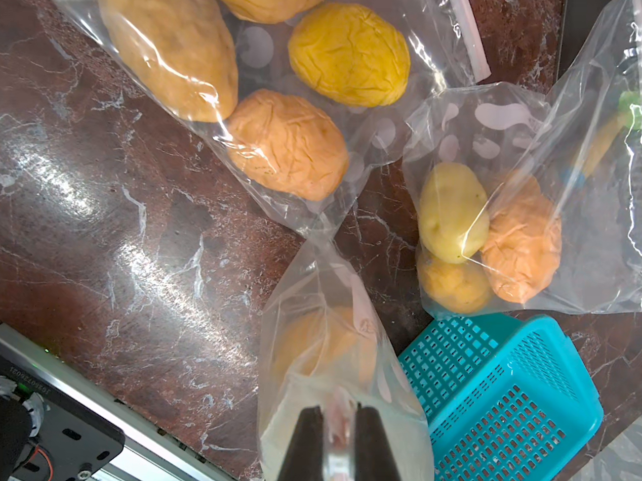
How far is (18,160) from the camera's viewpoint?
0.757 feet

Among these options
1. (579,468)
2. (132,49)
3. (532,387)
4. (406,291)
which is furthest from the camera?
(579,468)

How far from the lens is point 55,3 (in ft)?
0.678

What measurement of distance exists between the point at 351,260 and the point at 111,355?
0.221 metres

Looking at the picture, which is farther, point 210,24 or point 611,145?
point 611,145

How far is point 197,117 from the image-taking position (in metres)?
0.205

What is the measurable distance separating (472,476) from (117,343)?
0.476m

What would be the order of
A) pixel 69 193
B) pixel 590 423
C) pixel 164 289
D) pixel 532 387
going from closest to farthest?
pixel 69 193 → pixel 164 289 → pixel 590 423 → pixel 532 387

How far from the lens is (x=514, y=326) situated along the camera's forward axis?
305mm

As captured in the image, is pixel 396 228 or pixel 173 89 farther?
pixel 396 228

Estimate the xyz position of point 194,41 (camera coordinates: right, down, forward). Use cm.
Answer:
(-6.7, -10.0, 18.5)

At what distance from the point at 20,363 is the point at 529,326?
41.6 centimetres

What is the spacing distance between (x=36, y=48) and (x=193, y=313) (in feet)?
0.660

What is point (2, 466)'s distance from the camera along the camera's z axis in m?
0.272

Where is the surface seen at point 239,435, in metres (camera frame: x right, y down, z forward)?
(-0.086, 0.195, 0.374)

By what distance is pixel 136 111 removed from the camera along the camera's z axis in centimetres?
23.9

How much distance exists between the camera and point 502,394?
493 millimetres

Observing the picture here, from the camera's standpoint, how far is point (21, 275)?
0.256 m

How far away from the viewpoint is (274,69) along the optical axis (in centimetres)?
25.3

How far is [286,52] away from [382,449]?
0.250 metres

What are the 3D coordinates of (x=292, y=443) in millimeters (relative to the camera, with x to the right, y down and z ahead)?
(-6, 44, 81)

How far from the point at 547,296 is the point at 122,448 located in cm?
40.4

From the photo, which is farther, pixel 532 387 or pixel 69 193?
pixel 532 387
